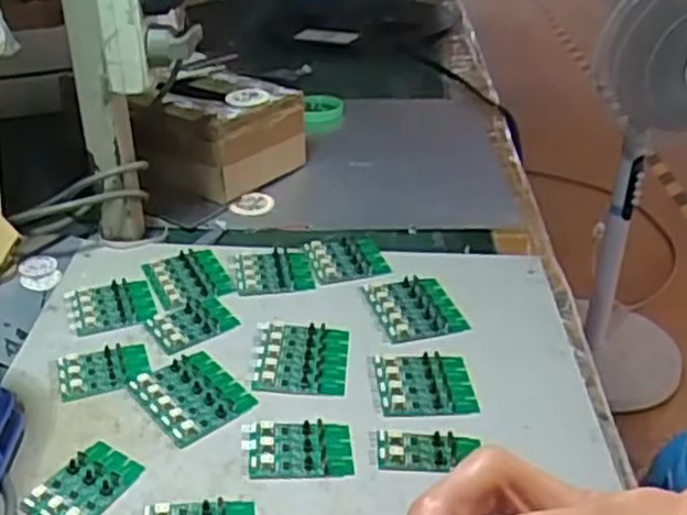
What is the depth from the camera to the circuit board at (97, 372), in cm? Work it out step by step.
Edges: (58, 381), (148, 358)
Real size parallel to the image plane ≈ 6.6 cm
Size in the image = √((148 − 58)² + (381 − 358)²) = 93 px
Focal length ≈ 780 px
Distance from the camera = focal length × real size / size in the image = 780 × 6.6 / 93 = 55.4 cm
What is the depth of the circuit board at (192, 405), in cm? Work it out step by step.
Edges: (128, 386), (256, 402)
Real size parallel to the image plane ≈ 8.7 cm
Size in the image = √((256 − 128)² + (402 − 386)²) = 129 px
Distance from the camera = focal length × real size / size in the image = 780 × 8.7 / 129 = 52.6 cm
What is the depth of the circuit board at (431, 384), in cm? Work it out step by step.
Edges: (373, 389), (471, 381)
Real size parallel to the image plane ≈ 6.6 cm
Size in the image = √((471 − 373)² + (389 − 381)²) = 98 px
Distance from the camera = focal length × real size / size in the image = 780 × 6.6 / 98 = 52.5 cm
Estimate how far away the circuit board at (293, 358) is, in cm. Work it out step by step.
Edges: (252, 358), (347, 358)
Real size parallel to the image plane ≈ 6.7 cm
Size in the image = 347 − 252 = 95 px
Distance from the camera = focal length × real size / size in the image = 780 × 6.7 / 95 = 55.0 cm
